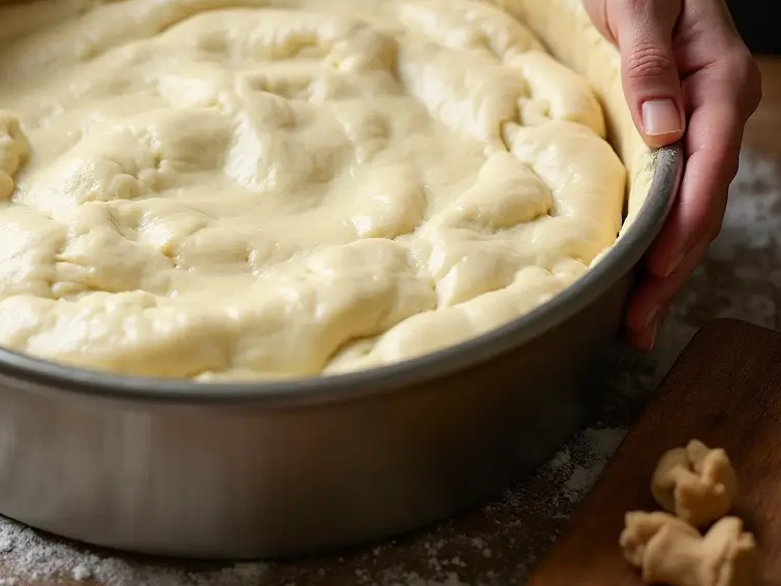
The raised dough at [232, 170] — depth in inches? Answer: 33.0 in.
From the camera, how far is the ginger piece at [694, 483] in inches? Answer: 27.3 in.
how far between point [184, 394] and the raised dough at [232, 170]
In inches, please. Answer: 7.5 in.
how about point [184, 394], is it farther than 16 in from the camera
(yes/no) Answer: Yes.
